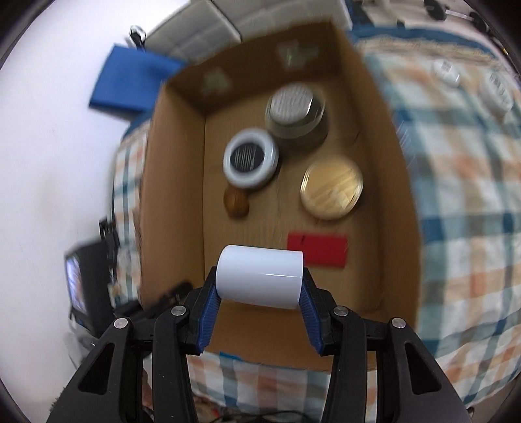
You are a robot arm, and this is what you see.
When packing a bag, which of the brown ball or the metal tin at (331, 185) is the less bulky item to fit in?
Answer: the brown ball
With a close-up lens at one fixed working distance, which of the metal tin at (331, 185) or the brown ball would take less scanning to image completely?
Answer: the brown ball
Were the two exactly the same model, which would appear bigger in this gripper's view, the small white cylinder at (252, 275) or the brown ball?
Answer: the small white cylinder
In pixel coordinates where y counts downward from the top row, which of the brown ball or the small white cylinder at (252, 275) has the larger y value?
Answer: the small white cylinder
